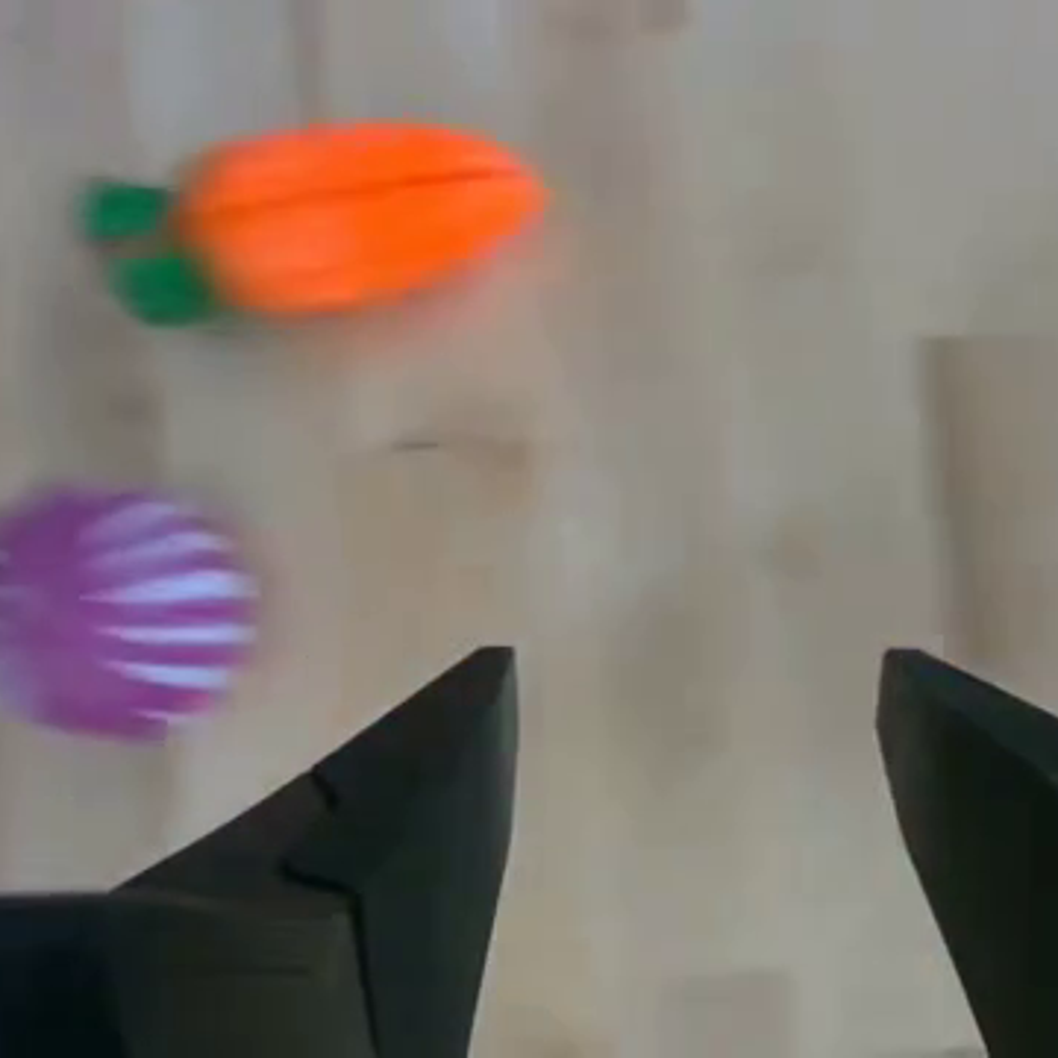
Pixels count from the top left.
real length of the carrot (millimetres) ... 94
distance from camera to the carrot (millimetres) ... 195
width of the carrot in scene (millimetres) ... 37
